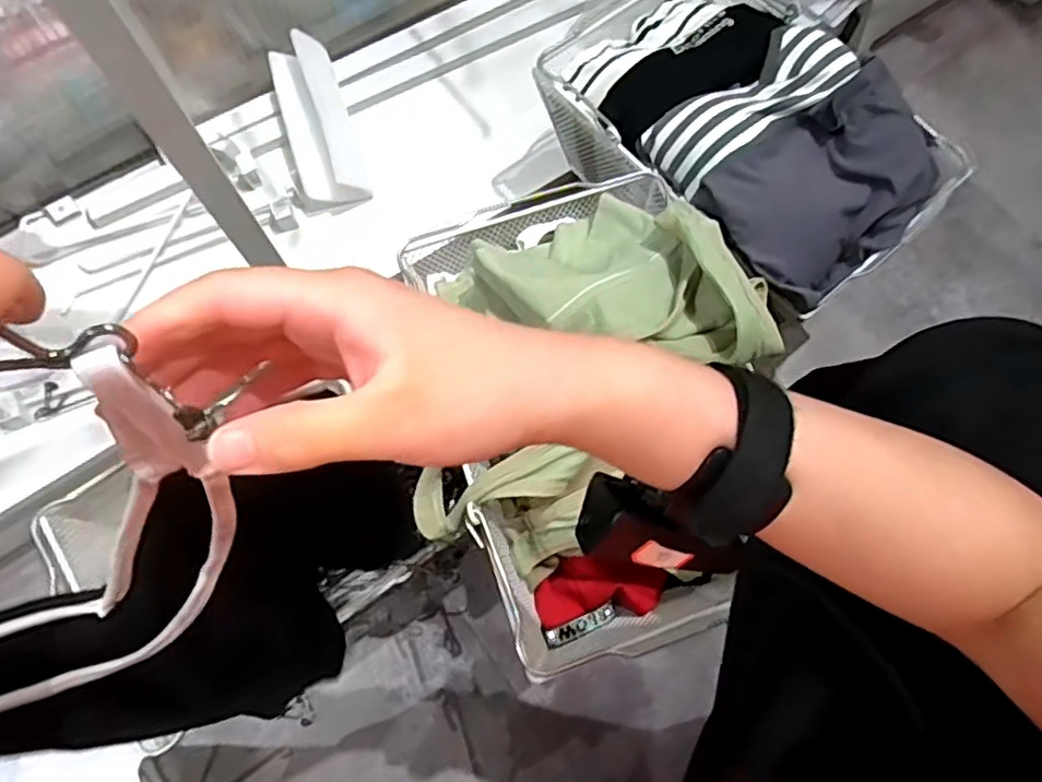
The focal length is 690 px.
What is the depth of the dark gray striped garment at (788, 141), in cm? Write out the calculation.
Edge pixels: (688, 99), (859, 268)
Actual size ≈ 20.7 cm
Size in the image = √((859 − 688)² + (268 − 99)²) = 240 px
Distance from the camera = focal length × actual size / size in the image = 690 × 20.7 / 240 = 59.5 cm
